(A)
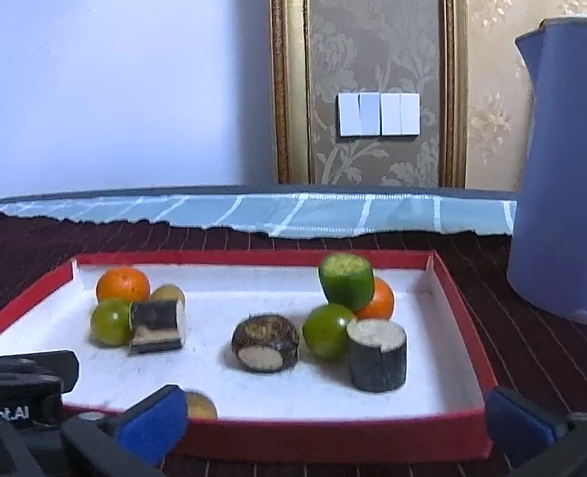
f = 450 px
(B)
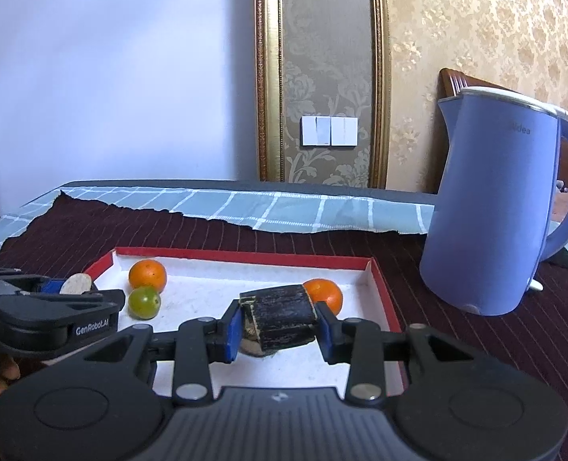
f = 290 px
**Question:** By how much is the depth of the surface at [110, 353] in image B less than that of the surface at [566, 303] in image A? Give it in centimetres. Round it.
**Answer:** 22 cm.

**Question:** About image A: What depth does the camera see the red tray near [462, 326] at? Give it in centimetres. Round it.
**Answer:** About 26 cm.

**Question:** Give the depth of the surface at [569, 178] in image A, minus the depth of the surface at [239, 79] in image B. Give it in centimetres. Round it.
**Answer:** -57 cm.

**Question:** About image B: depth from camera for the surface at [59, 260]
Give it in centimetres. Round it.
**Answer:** About 37 cm.

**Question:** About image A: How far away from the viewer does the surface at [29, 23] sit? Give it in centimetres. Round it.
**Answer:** About 90 cm.

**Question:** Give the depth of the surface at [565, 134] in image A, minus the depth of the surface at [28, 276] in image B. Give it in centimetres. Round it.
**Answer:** 12 cm.

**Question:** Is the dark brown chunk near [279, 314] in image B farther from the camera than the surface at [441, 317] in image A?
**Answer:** No.

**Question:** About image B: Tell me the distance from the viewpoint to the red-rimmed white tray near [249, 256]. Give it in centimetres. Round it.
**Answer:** About 32 cm.

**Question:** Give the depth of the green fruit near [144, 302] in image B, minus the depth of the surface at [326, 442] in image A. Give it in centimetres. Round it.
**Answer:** 8 cm.

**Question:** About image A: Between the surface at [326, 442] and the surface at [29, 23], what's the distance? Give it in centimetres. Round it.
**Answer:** About 117 cm.

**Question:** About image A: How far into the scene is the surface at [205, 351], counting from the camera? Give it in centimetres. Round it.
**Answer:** About 29 cm.

